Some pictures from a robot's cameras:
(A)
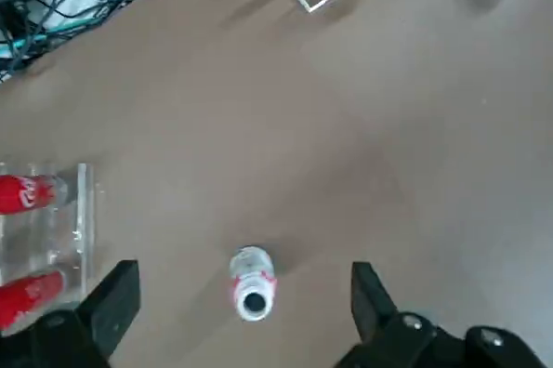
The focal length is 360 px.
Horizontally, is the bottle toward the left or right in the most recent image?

left

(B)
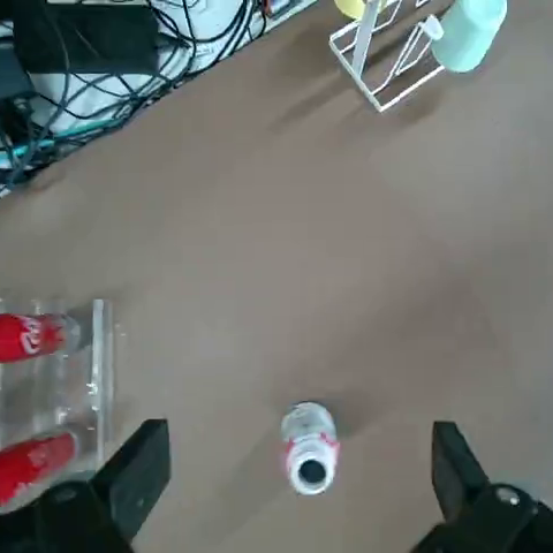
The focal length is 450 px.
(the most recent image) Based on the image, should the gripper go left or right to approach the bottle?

left

